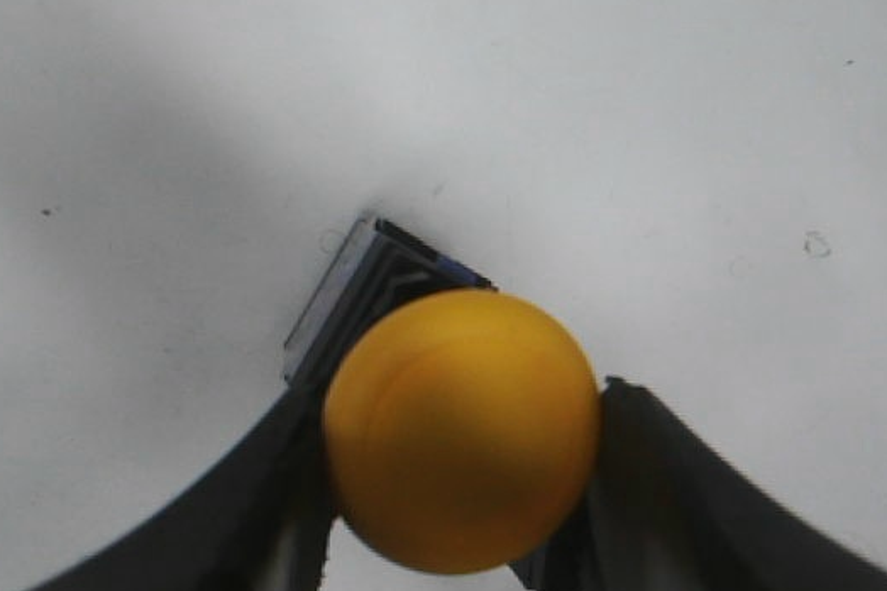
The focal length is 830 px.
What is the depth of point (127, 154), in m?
0.164
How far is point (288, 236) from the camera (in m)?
0.176
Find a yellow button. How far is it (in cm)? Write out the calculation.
Pixel: (461, 407)
Opposite edges: (461, 290), (461, 571)
Apparent size = 571 − 290 = 281 px
Real size ≈ 3.9 cm
Depth = focal length × real size / apparent size = 830 × 3.9 / 281 = 11.5 cm
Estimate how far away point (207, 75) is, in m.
0.165
